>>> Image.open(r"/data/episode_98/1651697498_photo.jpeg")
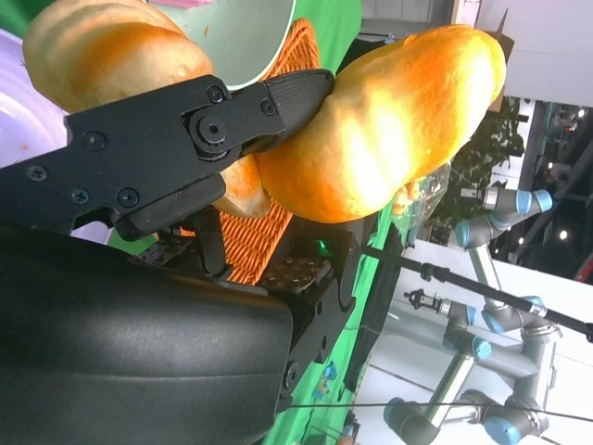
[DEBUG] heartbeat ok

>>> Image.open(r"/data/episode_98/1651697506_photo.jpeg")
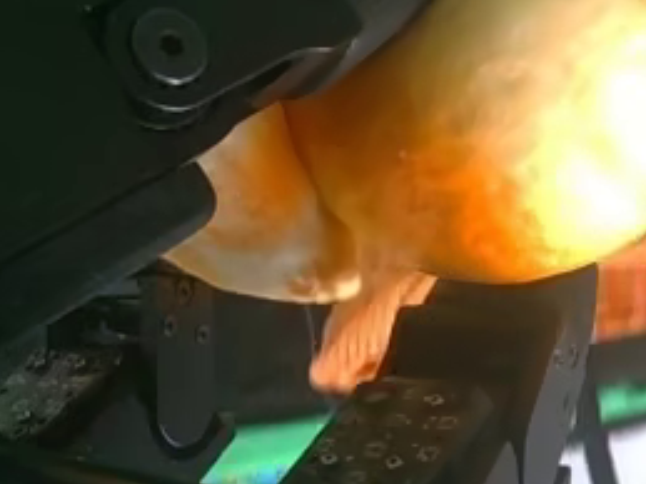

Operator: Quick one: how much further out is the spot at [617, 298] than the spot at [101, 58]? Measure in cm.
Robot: About 35 centimetres.
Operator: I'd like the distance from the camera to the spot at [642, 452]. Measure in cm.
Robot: Estimated at 201 centimetres.
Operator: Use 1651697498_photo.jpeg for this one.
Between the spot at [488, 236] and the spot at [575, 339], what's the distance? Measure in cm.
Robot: Around 75 centimetres, point to point.
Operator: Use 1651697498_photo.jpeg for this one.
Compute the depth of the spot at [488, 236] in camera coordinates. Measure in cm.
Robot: It's about 154 centimetres away.
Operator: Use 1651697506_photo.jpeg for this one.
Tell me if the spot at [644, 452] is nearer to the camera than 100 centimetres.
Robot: No
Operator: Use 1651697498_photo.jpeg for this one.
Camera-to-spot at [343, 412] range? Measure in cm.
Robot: It's about 136 centimetres away.
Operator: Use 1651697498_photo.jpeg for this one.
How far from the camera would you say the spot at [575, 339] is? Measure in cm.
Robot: 172 centimetres or so.
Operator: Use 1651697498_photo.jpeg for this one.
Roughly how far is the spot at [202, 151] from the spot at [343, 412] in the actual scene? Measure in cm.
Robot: Straight line: 149 centimetres.
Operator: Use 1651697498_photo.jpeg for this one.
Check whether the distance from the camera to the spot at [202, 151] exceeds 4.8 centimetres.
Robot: Yes
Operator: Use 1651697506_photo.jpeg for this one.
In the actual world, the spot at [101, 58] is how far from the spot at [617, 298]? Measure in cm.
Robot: roughly 38 centimetres
